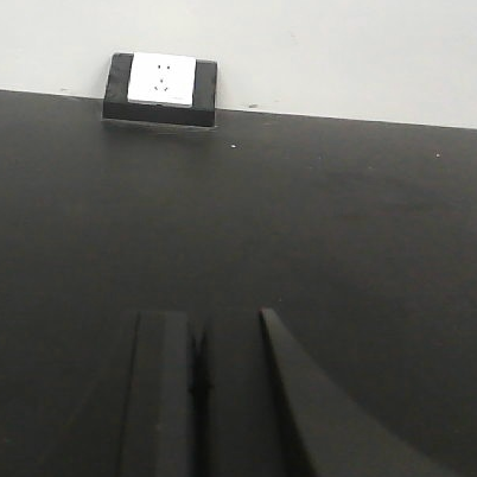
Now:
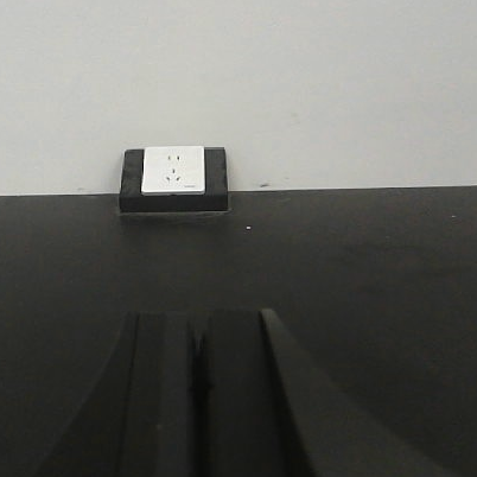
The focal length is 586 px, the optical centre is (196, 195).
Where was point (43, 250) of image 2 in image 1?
[20, 148]
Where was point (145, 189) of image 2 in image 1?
[131, 96]
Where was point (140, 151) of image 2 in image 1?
[129, 56]
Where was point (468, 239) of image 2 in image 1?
[450, 179]
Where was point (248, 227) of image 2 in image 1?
[233, 146]
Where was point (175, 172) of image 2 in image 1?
[163, 82]
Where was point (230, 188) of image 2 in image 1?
[218, 105]
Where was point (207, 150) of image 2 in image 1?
[198, 62]
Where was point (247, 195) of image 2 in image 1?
[234, 114]
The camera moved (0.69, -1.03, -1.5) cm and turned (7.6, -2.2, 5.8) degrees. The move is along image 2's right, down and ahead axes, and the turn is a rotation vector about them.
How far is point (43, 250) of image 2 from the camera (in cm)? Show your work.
Same point in image 1: (20, 148)
Lens distortion: small
Without the rotation = (20, 148) rotated by (-7.6, 2.2, -5.8) degrees = (44, 243)
Parallax in y = 243 − 250 = -7 px, too small to triangulate
Depth by eye ≈ 67.8 cm
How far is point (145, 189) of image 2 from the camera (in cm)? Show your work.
Same point in image 1: (131, 96)
Lens distortion: small
Without the rotation = (131, 96) rotated by (-7.6, 2.2, -5.8) degrees = (149, 181)
Parallax in y = 181 − 189 = -8 px, too small to triangulate
Depth by eye ≈ 79.0 cm
